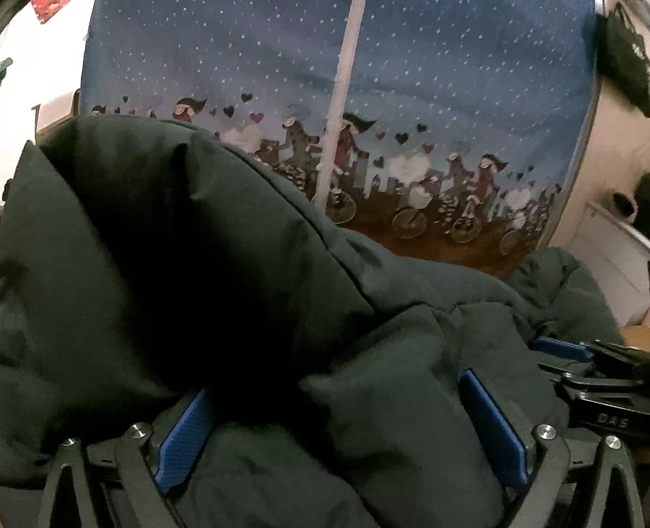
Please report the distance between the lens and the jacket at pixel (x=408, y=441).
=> 68 millimetres
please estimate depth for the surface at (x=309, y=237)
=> 90 millimetres
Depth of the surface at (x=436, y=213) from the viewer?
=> 674 millimetres
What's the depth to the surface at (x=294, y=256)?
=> 89 millimetres
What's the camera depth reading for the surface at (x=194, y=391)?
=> 88 millimetres
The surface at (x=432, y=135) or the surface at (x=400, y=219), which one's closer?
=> the surface at (x=432, y=135)
